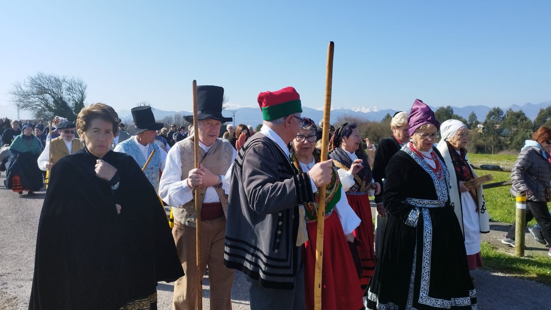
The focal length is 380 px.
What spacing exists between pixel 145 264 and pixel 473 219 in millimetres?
3746

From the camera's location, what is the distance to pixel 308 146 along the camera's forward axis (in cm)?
318

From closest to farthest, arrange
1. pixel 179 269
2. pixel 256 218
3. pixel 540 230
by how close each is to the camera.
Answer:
1. pixel 256 218
2. pixel 179 269
3. pixel 540 230

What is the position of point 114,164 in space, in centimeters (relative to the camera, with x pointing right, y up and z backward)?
(-116, -7, -270)

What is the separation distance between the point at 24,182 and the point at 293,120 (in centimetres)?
1079

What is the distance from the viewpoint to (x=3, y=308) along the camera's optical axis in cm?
393

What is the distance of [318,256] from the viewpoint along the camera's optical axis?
2.34 m

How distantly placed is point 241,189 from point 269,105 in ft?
1.82

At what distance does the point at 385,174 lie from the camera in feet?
15.7

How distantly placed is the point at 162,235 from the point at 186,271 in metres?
0.57

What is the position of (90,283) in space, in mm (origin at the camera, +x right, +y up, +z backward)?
(-1219, -846, -2482)

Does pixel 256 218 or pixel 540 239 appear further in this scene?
pixel 540 239

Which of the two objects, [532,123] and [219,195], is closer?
[219,195]

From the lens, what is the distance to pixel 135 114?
4.48 m

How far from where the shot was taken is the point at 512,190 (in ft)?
19.1

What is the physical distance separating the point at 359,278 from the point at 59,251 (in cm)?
211

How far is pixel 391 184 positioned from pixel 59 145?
553 cm

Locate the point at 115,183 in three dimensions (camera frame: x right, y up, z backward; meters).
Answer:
(-1.11, -0.20, -2.61)

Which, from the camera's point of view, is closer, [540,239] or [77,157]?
[77,157]

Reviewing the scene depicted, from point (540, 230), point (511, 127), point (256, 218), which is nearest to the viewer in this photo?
point (256, 218)

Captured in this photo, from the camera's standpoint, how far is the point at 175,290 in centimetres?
332

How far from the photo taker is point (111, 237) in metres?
2.56

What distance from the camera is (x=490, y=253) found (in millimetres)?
5672
